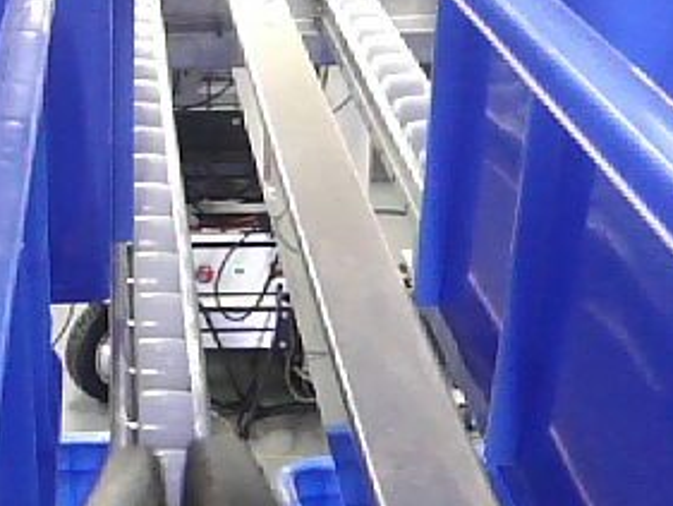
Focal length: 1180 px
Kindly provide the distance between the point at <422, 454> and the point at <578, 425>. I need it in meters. Close to 0.050 m.
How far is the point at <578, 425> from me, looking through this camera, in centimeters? About 36.5 cm.
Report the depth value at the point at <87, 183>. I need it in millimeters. Maybe 478 mm.
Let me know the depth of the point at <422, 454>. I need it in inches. The depth is 13.7 in.
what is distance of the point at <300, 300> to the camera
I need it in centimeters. It's 47.0 cm away.
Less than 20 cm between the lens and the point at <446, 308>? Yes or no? no
